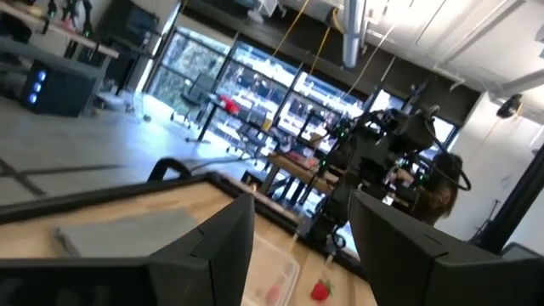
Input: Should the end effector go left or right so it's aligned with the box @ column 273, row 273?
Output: left
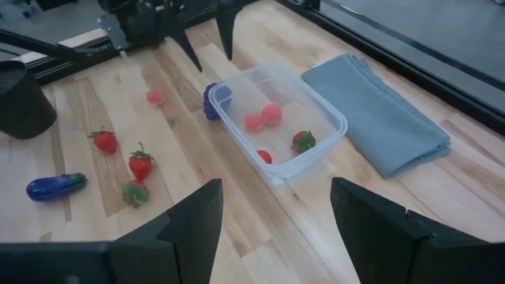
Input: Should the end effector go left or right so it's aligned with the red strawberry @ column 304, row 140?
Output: right
